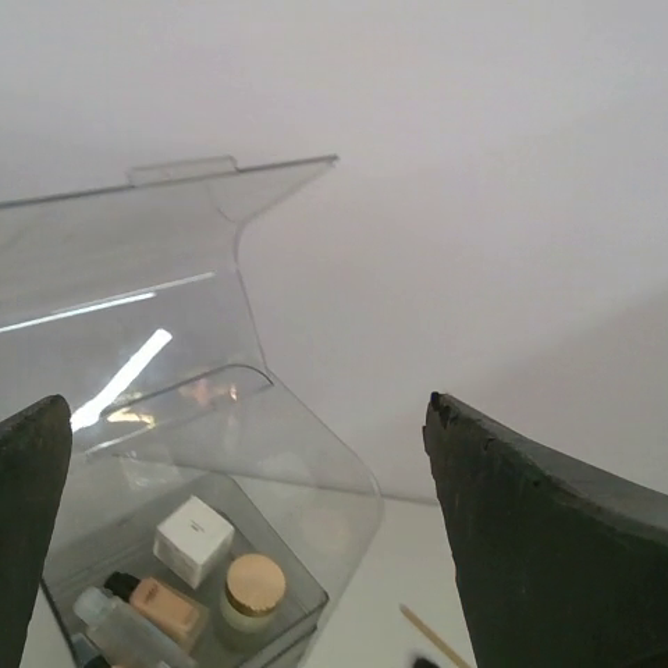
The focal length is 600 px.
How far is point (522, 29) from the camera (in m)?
0.500
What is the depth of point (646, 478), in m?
0.831
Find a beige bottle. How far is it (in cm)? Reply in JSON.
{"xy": [178, 615], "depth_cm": 53.6}
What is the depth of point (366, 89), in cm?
53.5
